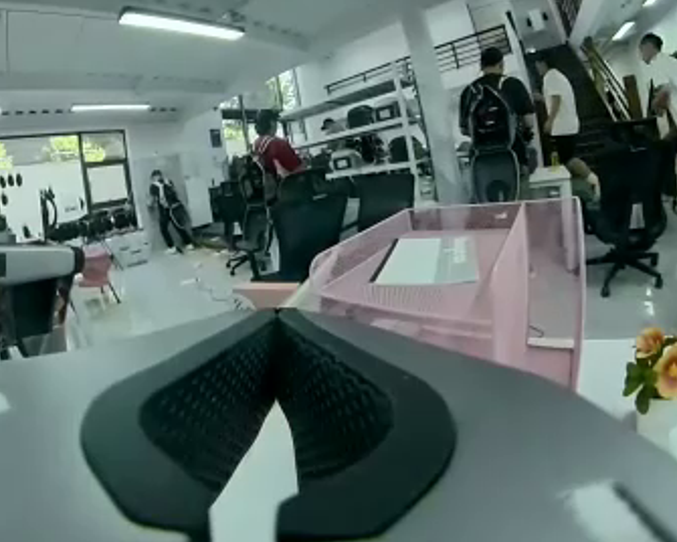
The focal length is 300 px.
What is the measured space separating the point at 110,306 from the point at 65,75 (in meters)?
3.063

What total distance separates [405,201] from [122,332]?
2.623 m

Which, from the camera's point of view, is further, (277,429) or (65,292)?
(277,429)

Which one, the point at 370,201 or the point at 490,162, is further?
the point at 370,201

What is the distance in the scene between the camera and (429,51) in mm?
2654

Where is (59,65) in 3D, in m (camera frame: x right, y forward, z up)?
(-3.334, 2.128, 2.201)

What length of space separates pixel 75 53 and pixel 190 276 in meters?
3.162

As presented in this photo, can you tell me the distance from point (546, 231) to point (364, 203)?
1.960 m

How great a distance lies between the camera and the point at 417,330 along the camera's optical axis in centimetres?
35.0

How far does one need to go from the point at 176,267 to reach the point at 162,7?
3.529 m

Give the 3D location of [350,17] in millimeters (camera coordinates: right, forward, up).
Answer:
(266, 2830, 2957)

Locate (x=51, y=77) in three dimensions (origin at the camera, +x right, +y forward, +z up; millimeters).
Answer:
(-3637, 2273, 2166)

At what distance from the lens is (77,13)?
1.219 metres

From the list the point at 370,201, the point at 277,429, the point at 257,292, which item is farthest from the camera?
the point at 370,201

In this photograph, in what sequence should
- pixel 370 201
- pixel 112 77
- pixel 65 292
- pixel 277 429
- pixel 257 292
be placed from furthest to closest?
1. pixel 112 77
2. pixel 370 201
3. pixel 257 292
4. pixel 277 429
5. pixel 65 292

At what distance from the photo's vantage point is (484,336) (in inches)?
11.95

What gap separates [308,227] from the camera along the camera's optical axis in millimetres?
1654

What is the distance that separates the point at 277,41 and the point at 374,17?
1.227 metres

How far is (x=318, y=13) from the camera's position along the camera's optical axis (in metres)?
2.649

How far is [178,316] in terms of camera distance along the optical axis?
2702mm

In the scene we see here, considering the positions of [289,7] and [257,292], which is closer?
[257,292]

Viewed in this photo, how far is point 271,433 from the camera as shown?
50.1cm

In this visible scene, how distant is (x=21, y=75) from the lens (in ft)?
6.453
